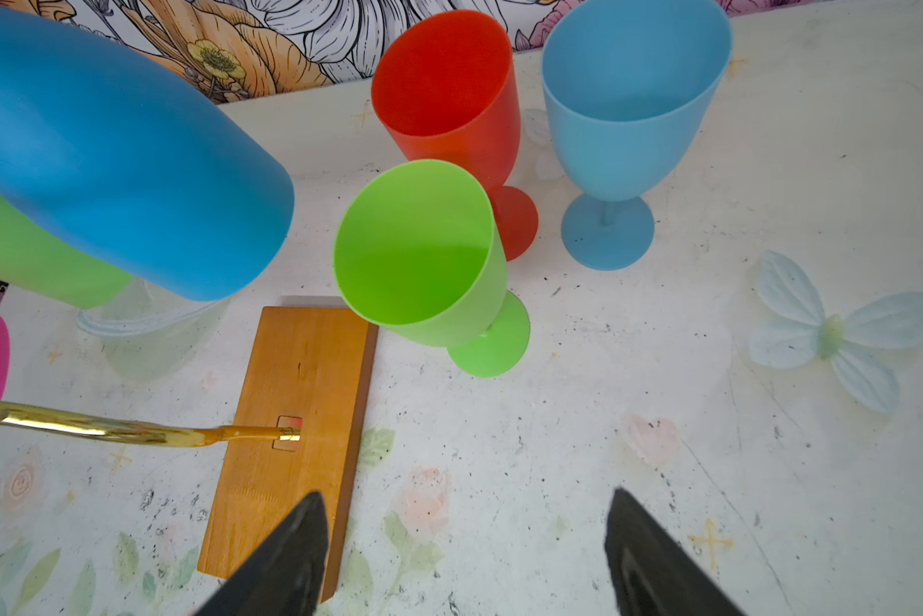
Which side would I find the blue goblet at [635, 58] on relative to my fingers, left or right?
right
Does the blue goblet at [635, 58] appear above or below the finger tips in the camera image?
above
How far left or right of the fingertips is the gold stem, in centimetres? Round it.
left by 19
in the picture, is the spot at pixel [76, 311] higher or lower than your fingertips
higher
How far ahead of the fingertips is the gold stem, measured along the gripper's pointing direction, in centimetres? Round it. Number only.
8
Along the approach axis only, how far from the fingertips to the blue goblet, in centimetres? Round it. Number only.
20
